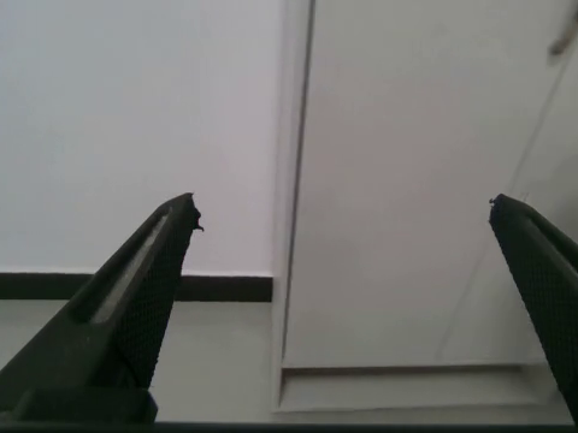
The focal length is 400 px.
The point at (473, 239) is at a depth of 51.0 centimeters.
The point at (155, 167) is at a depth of 74.1 centimeters.
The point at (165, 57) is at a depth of 64.2 centimeters.
